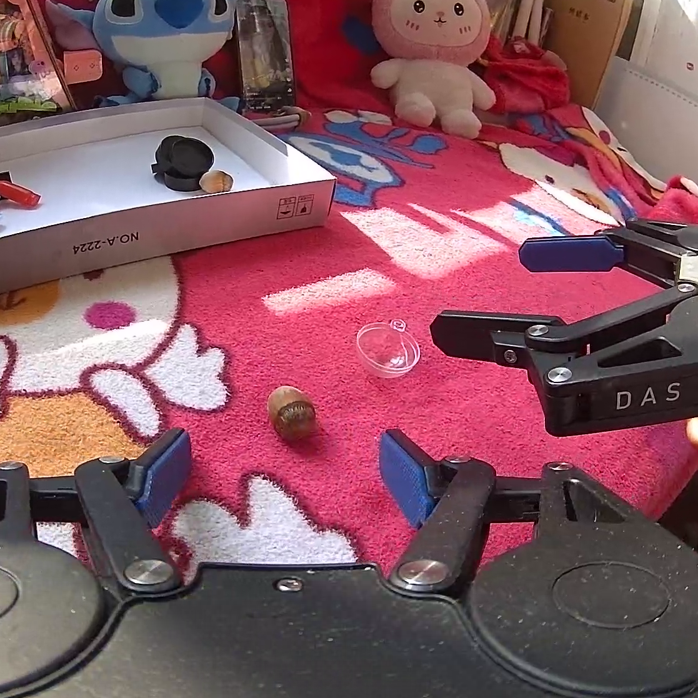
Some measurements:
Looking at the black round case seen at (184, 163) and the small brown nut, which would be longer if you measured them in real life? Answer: The black round case.
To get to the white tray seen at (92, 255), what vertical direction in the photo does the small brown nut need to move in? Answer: Up.
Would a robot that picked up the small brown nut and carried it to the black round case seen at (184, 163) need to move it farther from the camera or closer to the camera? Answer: Farther.
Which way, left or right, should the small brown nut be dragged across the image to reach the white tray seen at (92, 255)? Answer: Left.
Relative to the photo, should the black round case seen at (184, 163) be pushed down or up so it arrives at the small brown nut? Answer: Down.
